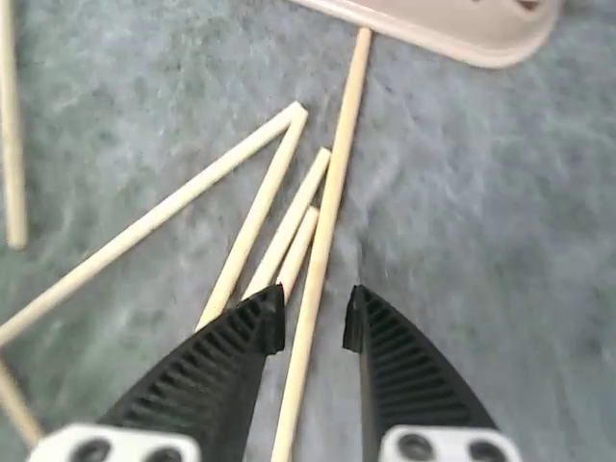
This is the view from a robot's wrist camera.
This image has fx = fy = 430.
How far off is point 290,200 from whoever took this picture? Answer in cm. About 15.5 cm from the camera.
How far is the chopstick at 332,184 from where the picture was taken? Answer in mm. Estimated at 151 mm.
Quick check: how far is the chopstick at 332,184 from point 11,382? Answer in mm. Just about 142 mm.
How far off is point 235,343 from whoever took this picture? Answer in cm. The depth is 10.2 cm.
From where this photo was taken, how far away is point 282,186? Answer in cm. It's about 15.7 cm away.
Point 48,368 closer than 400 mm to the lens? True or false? True
